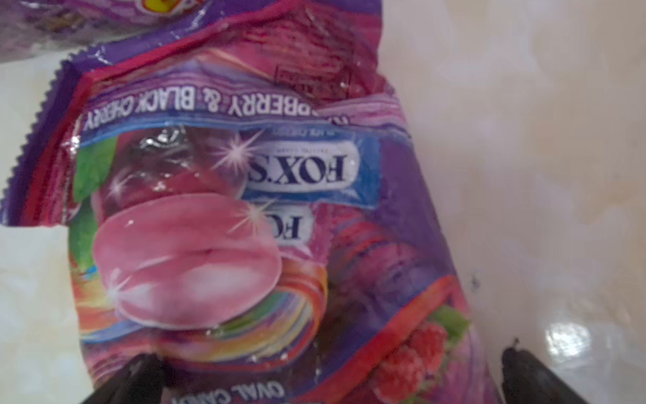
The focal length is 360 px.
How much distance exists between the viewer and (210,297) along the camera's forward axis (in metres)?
0.09

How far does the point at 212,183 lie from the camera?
0.09 metres

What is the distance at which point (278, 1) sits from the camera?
0.262ft

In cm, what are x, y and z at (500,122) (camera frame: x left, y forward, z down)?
(-4.9, 9.7, -2.1)

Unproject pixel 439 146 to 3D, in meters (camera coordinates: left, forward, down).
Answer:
(-0.034, 0.102, -0.015)

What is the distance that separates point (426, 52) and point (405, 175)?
36mm

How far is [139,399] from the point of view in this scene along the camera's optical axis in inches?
3.60

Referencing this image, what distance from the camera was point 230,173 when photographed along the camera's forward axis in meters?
0.09

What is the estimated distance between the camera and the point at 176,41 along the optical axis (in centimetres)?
8.7

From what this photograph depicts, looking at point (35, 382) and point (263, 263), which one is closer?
point (263, 263)

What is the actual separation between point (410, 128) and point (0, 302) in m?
0.18

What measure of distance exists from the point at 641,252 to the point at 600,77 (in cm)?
4.4

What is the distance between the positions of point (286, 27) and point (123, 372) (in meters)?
0.09

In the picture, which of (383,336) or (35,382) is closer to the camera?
(383,336)

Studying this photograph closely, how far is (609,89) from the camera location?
90 millimetres

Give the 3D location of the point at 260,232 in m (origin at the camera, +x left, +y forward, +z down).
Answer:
(0.015, 0.089, 0.007)

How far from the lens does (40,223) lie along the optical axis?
108 millimetres

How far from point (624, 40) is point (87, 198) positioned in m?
0.14

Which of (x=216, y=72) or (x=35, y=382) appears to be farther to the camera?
(x=35, y=382)

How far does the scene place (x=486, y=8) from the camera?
0.09m

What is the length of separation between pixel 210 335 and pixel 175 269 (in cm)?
1.8
